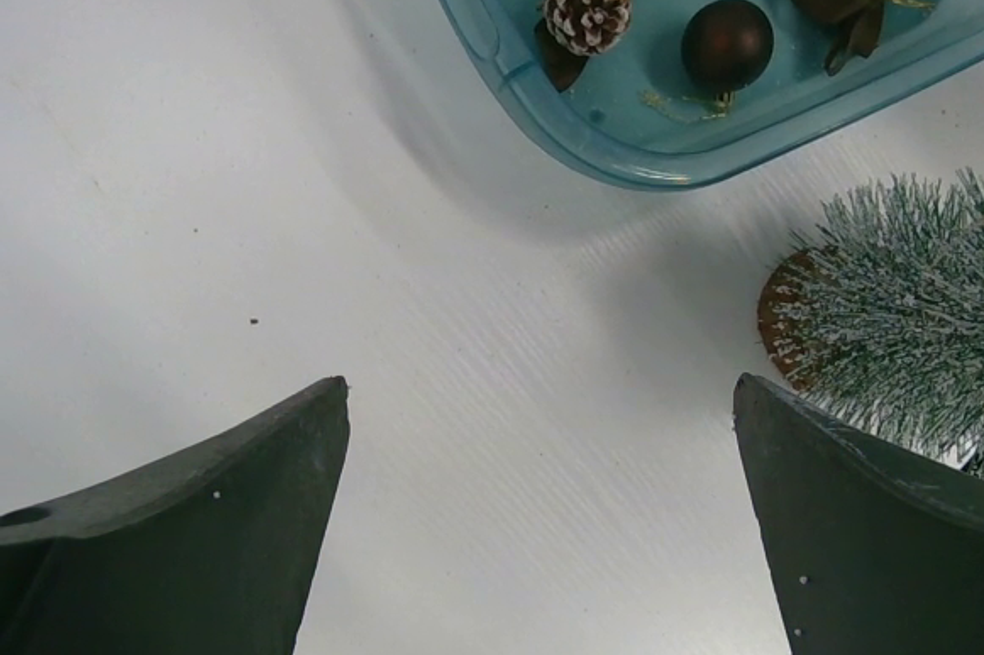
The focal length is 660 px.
[INFO] finger-to-dark brown ball gap (inches): 10.2
[INFO] lateral move to align with the pine cone (inches; use signs: + is right): 0.8
[INFO] remaining gripper advance to the pine cone (inches): 9.6
